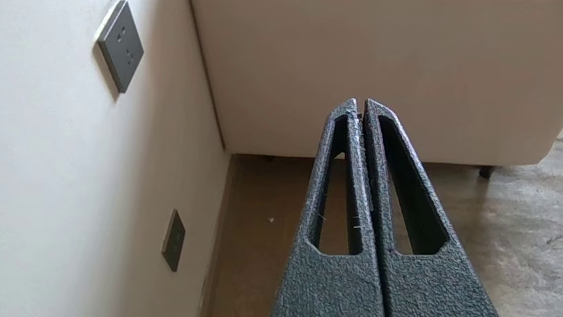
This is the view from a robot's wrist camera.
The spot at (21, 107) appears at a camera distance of forty centimetres.
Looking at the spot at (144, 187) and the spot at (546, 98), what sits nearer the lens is the spot at (144, 187).
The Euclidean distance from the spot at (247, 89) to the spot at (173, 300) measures forty-six centimetres.
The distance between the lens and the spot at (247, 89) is one hundred two centimetres.
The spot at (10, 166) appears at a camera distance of forty centimetres.
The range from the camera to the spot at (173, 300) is eighty-seven centimetres.
